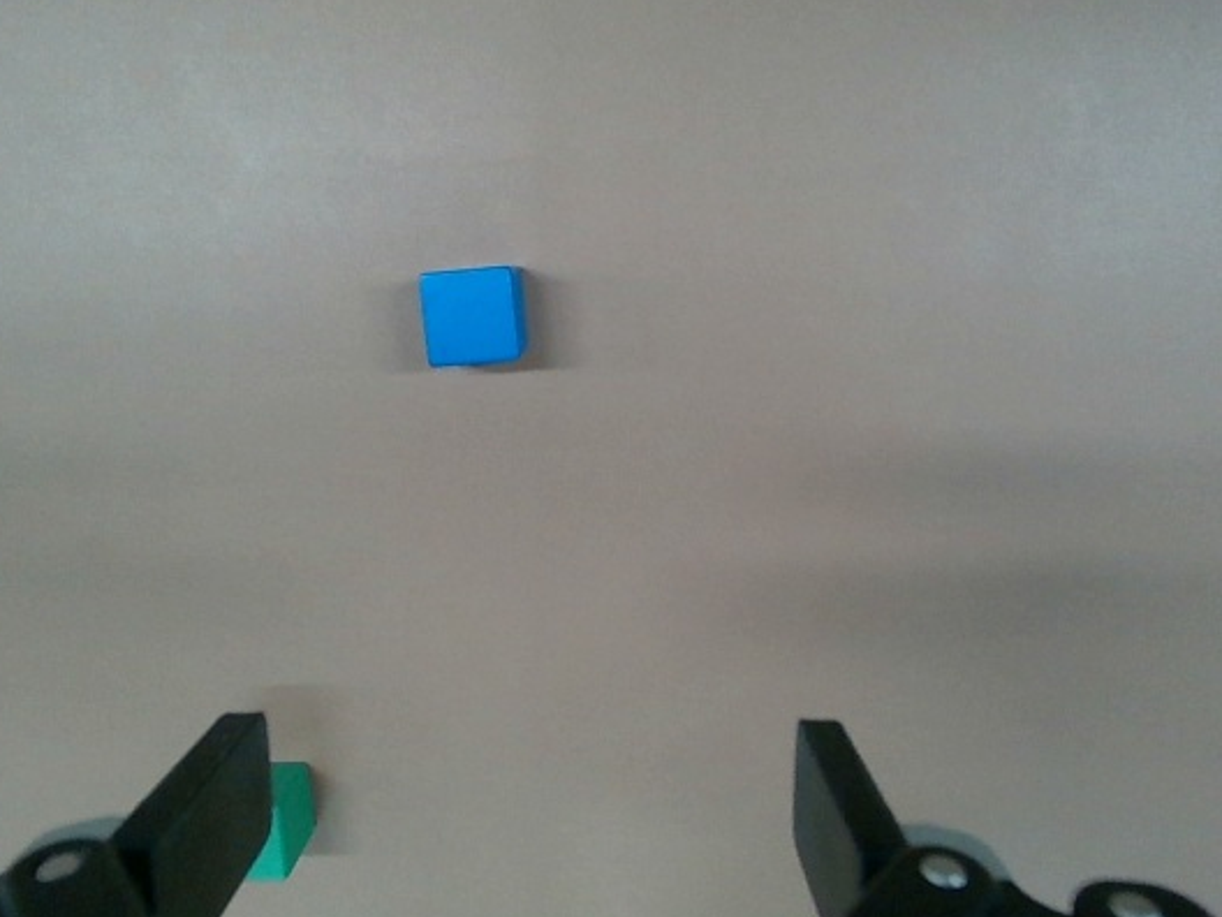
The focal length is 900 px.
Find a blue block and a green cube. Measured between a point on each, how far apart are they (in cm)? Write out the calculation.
Blue block: at (468, 306), depth ≈ 47.3 cm
Green cube: at (295, 816), depth ≈ 55.2 cm
Difference across the image ≈ 32.8 cm
Depth difference = 55.2 - 47.3 = 7.9 cm
Distance = √(difference across the image² + depth difference²) = √(32.8² + 7.9²) = 33.7 cm
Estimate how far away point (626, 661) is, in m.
0.556
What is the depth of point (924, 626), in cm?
54.7
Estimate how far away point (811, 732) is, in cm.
14.3
